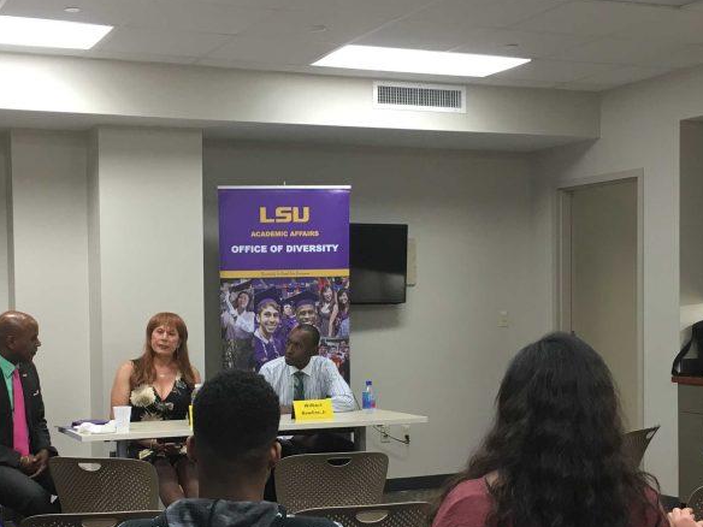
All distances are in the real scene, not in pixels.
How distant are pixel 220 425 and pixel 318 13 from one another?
13.3ft

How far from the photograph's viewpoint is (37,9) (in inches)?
218

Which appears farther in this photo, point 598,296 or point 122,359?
point 598,296

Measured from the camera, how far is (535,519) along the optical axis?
6.91 ft

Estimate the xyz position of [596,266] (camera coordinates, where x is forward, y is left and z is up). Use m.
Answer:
(8.50, -1.90, -0.03)

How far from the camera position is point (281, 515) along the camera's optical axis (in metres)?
2.02

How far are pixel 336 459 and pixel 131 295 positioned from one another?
3280 millimetres

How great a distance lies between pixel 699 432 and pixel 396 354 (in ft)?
7.94

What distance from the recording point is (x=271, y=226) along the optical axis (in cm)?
739

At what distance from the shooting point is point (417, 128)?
7714mm

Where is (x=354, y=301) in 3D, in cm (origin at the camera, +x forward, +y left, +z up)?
(819, -2, -29)

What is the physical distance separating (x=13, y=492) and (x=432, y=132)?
4188 millimetres

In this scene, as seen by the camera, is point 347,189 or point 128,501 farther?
point 347,189

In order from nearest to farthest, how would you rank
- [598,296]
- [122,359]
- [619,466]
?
[619,466], [122,359], [598,296]

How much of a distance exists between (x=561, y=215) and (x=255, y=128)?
8.99 ft

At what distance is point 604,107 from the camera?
8.20m

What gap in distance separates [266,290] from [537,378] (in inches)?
207

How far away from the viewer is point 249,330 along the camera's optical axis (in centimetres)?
733

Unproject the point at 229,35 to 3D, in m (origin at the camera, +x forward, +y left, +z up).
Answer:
(6.17, 0.68, 1.26)

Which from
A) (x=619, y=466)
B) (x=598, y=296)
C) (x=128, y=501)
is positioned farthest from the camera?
(x=598, y=296)

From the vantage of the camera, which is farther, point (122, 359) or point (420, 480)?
point (420, 480)

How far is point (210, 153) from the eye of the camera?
8006 millimetres

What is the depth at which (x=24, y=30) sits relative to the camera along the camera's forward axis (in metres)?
6.06
